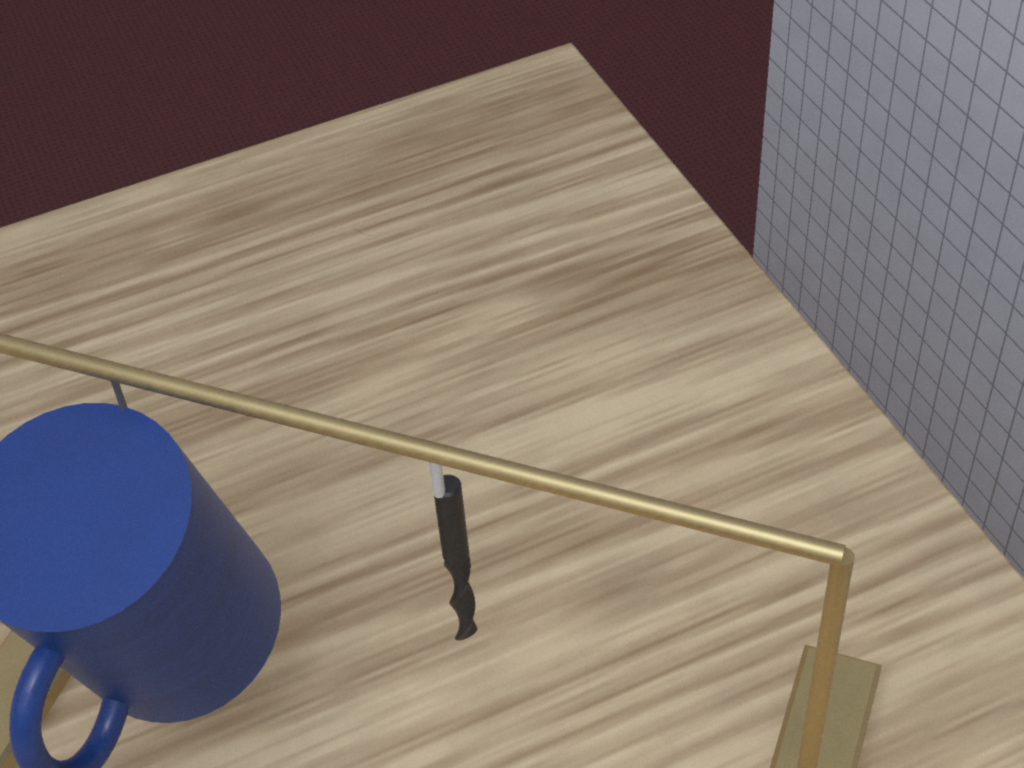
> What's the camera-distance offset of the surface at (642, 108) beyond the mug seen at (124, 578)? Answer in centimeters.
187.0
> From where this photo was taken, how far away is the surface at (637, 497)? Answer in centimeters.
45.8
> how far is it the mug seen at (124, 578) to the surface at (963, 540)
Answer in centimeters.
35.1
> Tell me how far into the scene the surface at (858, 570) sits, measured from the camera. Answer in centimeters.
65.7
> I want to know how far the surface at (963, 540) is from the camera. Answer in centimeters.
66.5
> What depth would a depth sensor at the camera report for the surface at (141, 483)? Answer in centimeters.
50.5
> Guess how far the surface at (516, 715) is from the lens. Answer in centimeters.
62.0
